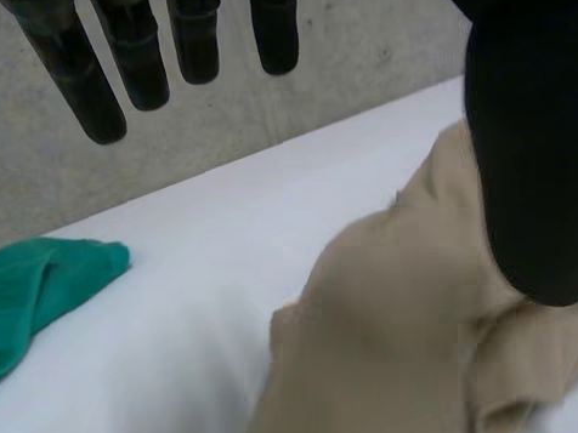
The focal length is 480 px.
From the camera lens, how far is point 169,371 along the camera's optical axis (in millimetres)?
304

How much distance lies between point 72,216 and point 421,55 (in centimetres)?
59.1

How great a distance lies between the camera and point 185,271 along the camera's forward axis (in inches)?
16.70

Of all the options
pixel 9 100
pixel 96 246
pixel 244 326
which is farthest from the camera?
pixel 9 100

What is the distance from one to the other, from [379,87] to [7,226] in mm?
580

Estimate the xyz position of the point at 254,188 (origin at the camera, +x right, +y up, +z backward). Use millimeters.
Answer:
(-42, 34, -580)

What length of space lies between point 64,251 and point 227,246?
6.30 inches

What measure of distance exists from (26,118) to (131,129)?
0.419ft

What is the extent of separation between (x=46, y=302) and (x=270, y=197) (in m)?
0.252

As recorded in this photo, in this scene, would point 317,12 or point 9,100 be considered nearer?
point 9,100

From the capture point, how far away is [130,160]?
657mm

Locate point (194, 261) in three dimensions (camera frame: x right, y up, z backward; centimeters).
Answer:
(-8.7, -4.2, -43.8)

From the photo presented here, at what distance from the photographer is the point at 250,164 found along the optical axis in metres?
0.674

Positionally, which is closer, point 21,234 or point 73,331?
point 73,331

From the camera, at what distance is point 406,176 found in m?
0.489

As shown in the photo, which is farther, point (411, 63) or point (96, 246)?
point (411, 63)

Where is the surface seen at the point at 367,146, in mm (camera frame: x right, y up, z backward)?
(98, 88, -604)

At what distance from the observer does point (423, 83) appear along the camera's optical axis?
2.623 feet

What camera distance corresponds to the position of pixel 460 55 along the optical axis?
0.813m

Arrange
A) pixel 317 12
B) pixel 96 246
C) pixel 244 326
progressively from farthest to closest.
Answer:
pixel 317 12, pixel 96 246, pixel 244 326

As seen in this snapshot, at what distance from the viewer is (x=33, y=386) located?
0.320 meters

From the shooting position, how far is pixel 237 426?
0.821 ft

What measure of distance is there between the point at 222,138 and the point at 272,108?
87 mm
